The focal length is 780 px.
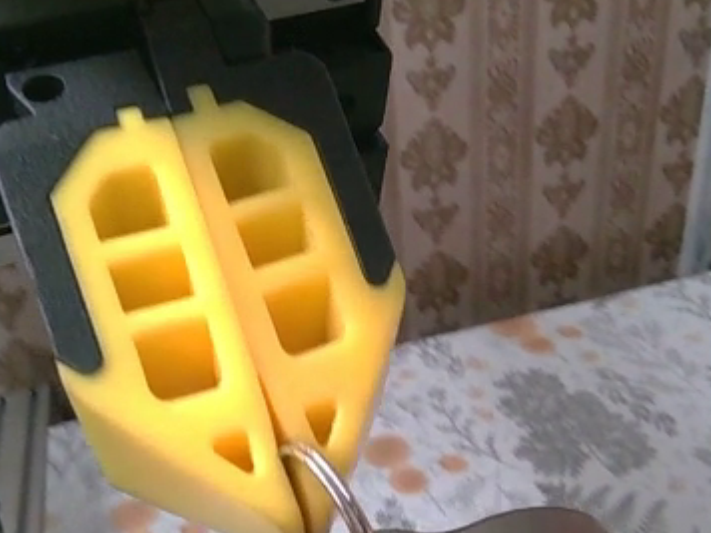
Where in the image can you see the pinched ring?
[336,520]

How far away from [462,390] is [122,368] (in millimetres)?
603

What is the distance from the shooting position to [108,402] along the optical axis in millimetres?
101

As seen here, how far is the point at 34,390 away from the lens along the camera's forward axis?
736mm

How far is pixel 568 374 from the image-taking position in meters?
0.694

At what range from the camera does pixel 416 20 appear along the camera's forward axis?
2.339 feet

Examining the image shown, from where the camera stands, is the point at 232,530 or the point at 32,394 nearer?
the point at 232,530

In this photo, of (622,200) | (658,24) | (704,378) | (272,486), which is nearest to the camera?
(272,486)

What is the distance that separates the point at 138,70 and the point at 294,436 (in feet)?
0.196

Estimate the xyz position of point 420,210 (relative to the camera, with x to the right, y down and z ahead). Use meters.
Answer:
(0.064, -0.054, 0.791)

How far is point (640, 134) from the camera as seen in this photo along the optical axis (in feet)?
2.727

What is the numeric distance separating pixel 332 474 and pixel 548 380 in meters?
0.613

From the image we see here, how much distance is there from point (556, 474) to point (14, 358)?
502 millimetres

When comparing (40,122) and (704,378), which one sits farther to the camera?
(704,378)

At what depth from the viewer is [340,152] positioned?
4.72 inches

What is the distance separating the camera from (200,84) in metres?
0.118

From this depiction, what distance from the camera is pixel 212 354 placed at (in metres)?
0.110

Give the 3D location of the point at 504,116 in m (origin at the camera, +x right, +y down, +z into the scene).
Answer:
(0.143, -0.143, 0.777)
